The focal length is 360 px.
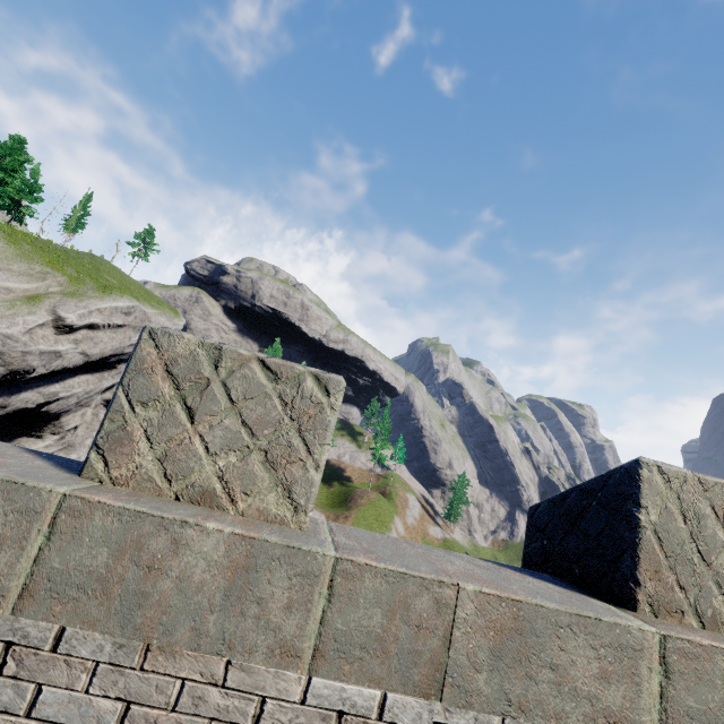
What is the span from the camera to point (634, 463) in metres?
2.56

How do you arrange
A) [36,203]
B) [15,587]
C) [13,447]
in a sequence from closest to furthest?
[15,587] → [13,447] → [36,203]

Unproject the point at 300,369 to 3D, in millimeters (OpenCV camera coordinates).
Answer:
(-409, 49, 2402)

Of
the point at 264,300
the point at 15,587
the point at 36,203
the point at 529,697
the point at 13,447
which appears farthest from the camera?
the point at 264,300

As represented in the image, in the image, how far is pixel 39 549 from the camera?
1.67 meters

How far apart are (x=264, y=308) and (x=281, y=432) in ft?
248

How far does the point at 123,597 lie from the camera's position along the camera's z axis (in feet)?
5.48

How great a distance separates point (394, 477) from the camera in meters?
73.6

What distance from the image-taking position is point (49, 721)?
1.55 meters

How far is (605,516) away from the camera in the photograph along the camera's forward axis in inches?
105

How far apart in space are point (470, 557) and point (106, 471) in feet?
8.30

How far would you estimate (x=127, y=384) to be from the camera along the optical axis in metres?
2.22

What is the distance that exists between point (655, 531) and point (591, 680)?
1074mm

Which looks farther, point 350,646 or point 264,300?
point 264,300

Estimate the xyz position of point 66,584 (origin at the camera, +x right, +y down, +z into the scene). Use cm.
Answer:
(-135, 101, 165)

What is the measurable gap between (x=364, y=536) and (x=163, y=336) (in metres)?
1.88

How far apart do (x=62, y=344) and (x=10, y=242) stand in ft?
34.7

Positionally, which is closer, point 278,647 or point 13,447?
point 278,647

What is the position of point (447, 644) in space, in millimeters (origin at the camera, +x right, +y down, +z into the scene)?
(432, 1429, 1833)

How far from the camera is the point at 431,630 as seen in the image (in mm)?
1836

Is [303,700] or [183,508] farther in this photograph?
[183,508]

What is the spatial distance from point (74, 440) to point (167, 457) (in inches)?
1890

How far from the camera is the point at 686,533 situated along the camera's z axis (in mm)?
2443
